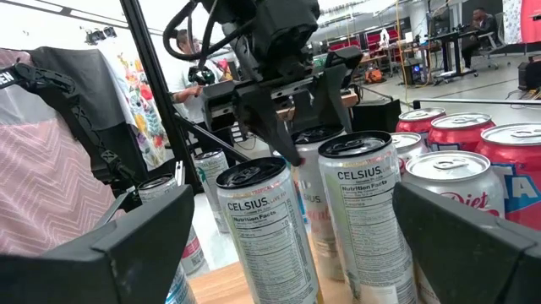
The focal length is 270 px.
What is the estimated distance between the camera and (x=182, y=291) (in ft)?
0.627

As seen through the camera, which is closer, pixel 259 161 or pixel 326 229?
pixel 259 161

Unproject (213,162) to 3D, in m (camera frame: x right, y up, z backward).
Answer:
(-0.102, -0.025, -0.496)

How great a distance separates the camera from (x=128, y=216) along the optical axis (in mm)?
73

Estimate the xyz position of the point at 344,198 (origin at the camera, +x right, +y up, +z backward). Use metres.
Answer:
(0.053, -0.035, -0.195)

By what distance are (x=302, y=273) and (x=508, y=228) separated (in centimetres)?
15.0

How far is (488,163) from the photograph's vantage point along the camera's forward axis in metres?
0.185

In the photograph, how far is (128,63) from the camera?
1118 mm

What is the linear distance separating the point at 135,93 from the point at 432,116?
112.1 cm

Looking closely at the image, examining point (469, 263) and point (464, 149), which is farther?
point (464, 149)

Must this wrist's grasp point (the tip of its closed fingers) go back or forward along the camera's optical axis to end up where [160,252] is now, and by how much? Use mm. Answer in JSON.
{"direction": "back", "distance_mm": 30}

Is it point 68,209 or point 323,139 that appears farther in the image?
point 68,209

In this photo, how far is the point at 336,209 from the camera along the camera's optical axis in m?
0.203

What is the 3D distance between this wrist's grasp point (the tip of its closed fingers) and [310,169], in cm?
14.1

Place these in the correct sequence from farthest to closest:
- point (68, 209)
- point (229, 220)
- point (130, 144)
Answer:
point (130, 144)
point (68, 209)
point (229, 220)

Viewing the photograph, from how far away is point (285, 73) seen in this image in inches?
10.54

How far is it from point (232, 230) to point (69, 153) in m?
0.868

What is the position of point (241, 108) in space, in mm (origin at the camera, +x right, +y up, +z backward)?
(-27, 38, -259)

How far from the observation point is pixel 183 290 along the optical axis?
0.193m

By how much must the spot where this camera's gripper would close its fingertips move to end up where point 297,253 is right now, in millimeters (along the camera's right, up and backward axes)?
(9, -55, -83)

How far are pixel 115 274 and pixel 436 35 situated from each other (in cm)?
458.5

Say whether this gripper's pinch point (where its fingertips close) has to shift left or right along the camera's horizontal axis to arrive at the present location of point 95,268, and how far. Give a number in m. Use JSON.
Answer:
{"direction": "left", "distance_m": 0.046}

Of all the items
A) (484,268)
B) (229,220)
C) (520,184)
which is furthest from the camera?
(520,184)

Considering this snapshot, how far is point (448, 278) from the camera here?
0.078m

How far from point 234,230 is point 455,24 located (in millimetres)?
4653

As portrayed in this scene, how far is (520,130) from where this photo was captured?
8.71 inches

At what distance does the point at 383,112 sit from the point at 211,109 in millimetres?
1114
